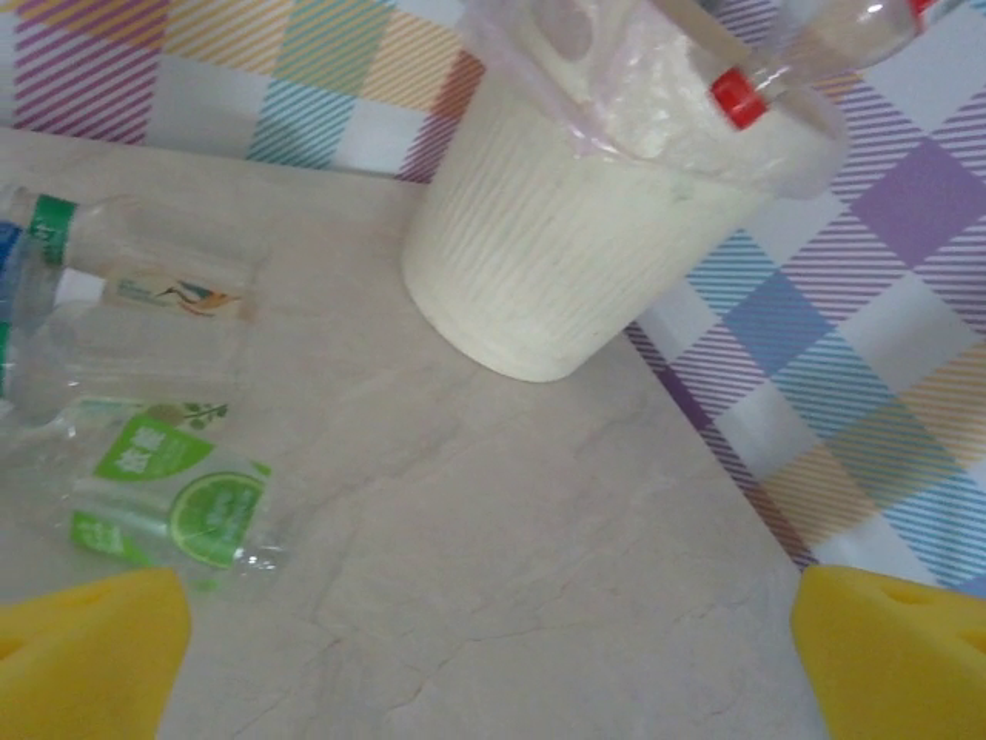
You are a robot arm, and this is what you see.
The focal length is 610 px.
How far do the arm's fingertips sit from the green-labelled bottle at (170, 501)? 9.2 inches
